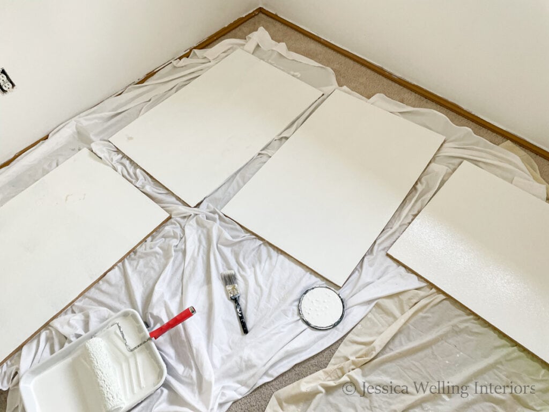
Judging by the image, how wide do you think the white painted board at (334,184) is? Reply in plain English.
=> The physical width of the white painted board at (334,184) comes out to 0.52 meters.
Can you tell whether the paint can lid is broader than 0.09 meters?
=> yes
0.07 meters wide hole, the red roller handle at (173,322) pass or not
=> yes
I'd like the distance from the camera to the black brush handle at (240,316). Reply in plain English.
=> The distance between the lens and the black brush handle at (240,316) is 1.99 meters.
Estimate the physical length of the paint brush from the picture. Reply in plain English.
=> The longest side of the paint brush is approximately 0.24 meters.
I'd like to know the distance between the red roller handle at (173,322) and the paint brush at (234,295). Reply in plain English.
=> The segment joining the red roller handle at (173,322) and the paint brush at (234,295) has a length of 0.24 meters.
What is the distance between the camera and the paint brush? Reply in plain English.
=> The paint brush sits 2.02 meters from the camera.
